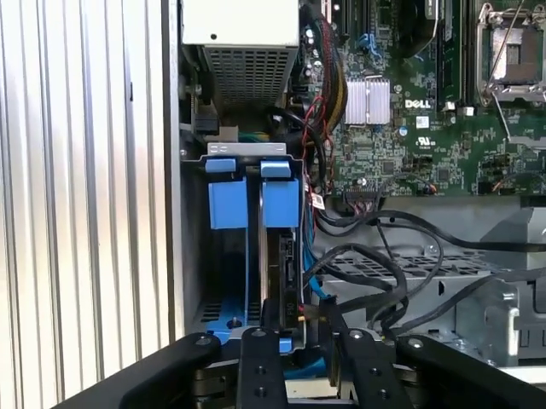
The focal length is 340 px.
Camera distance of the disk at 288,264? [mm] 198
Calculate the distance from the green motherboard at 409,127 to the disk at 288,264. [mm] 223
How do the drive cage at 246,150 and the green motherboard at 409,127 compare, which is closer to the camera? drive cage
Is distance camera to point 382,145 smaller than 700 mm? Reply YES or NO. YES
